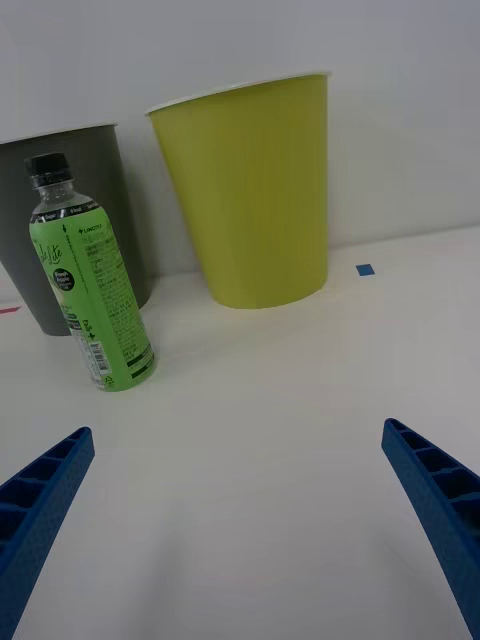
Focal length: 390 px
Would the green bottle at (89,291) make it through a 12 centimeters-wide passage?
Yes.

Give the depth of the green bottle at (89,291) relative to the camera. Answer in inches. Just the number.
12.7

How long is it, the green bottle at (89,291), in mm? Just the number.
207

